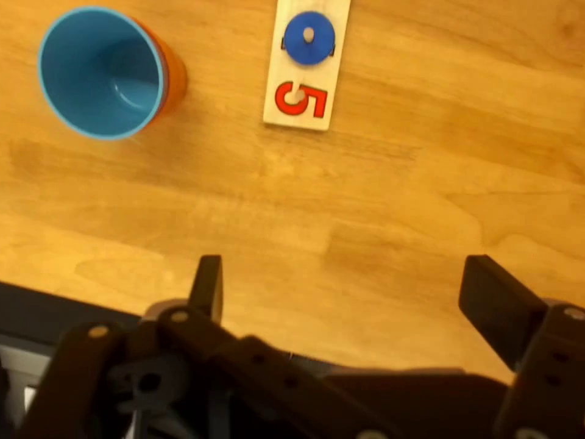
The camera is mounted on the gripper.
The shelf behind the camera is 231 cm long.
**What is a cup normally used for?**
It is used for holding drinks.

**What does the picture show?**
A wooden surface with a blue and orange cup and a small wooden board bearing a red 5 and a blue disc on a peg, seen past a dark gripper.

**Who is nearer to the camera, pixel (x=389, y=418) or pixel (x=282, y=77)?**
Pixel (x=389, y=418) is closest.

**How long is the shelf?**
231 cm

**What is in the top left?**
A blue and orange cup

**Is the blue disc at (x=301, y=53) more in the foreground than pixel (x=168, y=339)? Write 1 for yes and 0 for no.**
0

